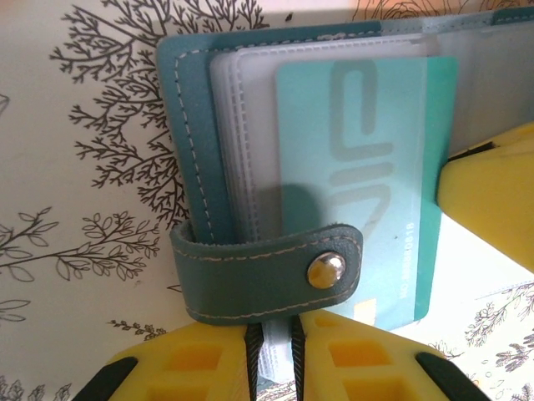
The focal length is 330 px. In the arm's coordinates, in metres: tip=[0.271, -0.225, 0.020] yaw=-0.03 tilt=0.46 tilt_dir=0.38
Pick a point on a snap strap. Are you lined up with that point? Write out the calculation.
Snap strap: at (267, 276)
Going straight down, the gripper lands at: (276, 320)
Gap right in the picture ≈ -0.008 m
Gap up in the picture ≈ 0.023 m
Picture right, in the arm's axes = (cos(yaw), sin(yaw)) = (cos(-0.03), sin(-0.03)) = (1.000, -0.030)
Picture up, in the arm's axes = (-sin(yaw), cos(yaw)) = (0.030, 1.000)
Move = gap right * picture right + gap up * picture up = -0.008 * (1.000, -0.030) + 0.023 * (0.030, 1.000) = (-0.007, 0.023) m
New position = tip + move = (0.271, -0.225) + (-0.007, 0.023) = (0.264, -0.202) m
Distance to move = sqrt((-0.007)^2 + 0.023^2) = 0.024 m
Lined up (within 0.02 m)? 0.024 >= 0.02, so no
